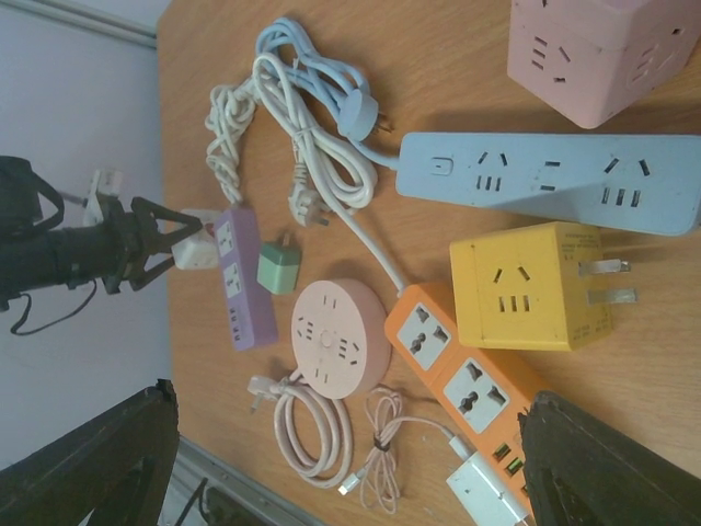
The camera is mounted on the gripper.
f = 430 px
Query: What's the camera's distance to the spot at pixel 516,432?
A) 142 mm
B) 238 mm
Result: B
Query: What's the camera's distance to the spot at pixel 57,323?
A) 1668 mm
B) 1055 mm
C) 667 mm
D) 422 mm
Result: C
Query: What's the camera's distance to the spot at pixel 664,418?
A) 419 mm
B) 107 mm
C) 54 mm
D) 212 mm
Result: D
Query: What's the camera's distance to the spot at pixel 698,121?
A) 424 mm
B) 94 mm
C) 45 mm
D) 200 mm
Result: D
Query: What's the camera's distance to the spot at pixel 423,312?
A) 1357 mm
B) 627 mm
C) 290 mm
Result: C
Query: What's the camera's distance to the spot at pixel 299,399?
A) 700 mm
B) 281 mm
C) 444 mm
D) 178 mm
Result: C
